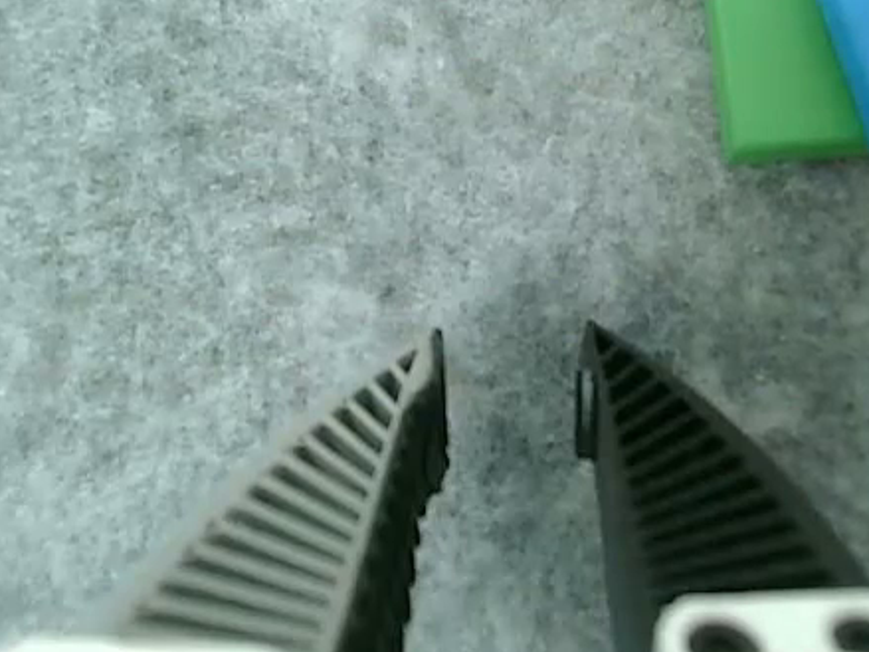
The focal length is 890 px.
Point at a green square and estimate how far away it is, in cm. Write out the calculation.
Pixel: (776, 56)
Endpoints: (712, 67), (834, 52)
Size in the image = sqrt((834 - 712)^2 + (67 - 52)^2) = 123 px
Actual size: about 1.9 cm
Distance = focal length * actual size / size in the image = 890 * 1.9 / 123 = 13.7 cm
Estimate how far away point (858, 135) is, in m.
0.138
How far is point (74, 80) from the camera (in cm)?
16.1
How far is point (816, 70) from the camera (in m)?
0.141
